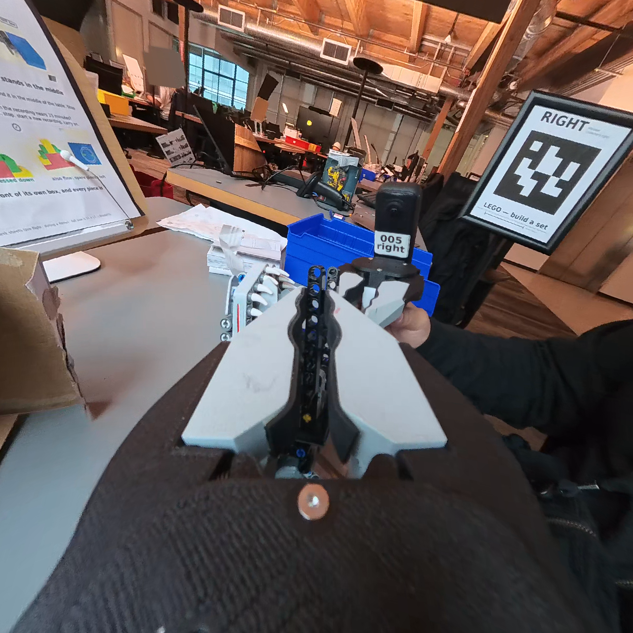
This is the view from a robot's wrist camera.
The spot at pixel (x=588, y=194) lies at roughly 24.7in from the camera.
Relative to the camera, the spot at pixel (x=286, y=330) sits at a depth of 3.9in.
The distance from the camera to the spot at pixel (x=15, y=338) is 6.7in.
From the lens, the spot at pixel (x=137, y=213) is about 15.2in away.
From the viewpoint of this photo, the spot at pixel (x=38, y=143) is 11.2in away.
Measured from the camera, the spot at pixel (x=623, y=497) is 9.6in away.
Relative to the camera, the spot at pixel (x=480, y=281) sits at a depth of 43.9in.
